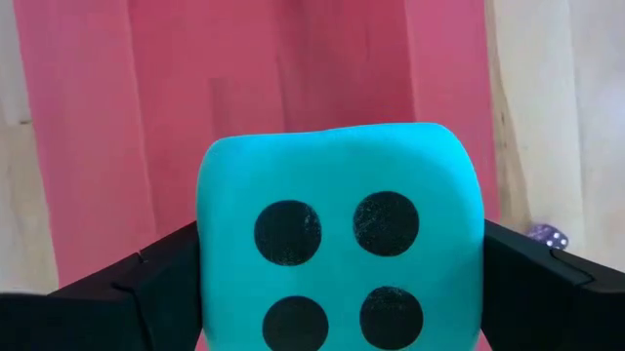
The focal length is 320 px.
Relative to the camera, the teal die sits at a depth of 7.9 cm.
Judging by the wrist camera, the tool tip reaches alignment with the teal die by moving up.
